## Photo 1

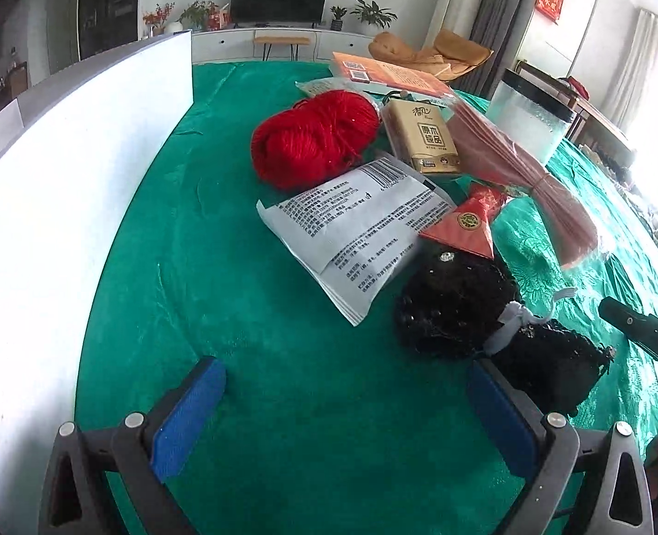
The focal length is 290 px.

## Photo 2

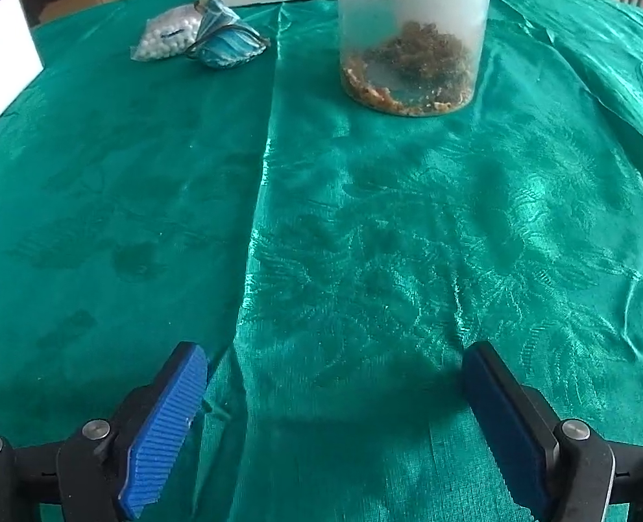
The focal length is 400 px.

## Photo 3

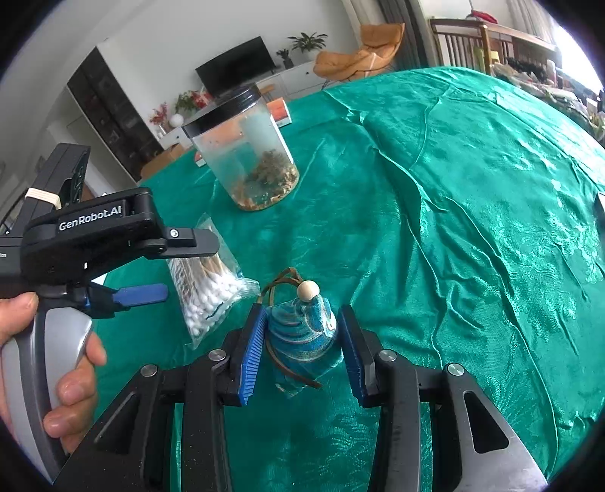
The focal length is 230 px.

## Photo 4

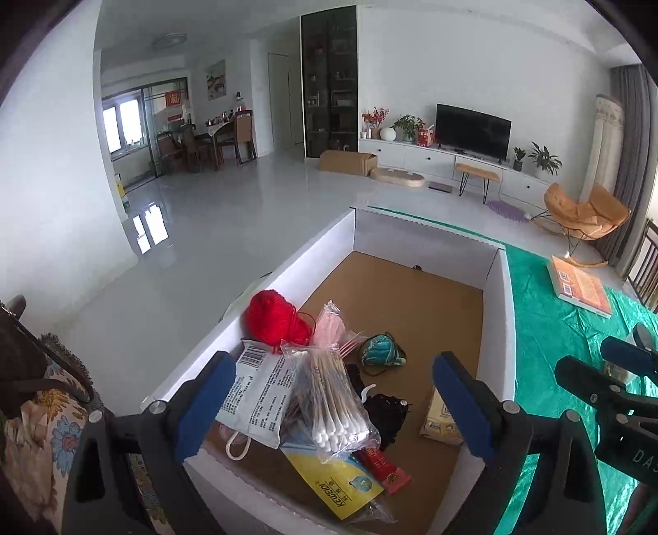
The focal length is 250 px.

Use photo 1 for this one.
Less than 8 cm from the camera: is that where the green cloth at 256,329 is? No
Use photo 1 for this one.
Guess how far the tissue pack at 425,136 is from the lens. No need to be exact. It's roughly 21 cm from the lens.
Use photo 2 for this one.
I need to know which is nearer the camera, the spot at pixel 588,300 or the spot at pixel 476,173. I'd say the spot at pixel 588,300.
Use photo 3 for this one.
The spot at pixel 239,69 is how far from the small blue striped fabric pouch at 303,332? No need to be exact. I'd say 300 cm.
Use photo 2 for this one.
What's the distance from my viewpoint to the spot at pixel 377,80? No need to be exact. 20 cm or so.
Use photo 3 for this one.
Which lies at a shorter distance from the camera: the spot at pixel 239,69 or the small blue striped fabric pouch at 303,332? The small blue striped fabric pouch at 303,332, I think.
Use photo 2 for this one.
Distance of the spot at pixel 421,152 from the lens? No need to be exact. Its depth is about 18 cm.
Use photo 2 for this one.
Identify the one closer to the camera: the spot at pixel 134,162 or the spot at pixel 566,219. The spot at pixel 566,219, by the look of it.
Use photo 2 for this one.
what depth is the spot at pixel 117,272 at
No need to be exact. The depth is 15 cm.
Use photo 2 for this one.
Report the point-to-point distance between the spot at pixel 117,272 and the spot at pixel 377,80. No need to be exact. 16 cm
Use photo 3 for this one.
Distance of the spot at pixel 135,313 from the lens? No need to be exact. It's 22 cm away.
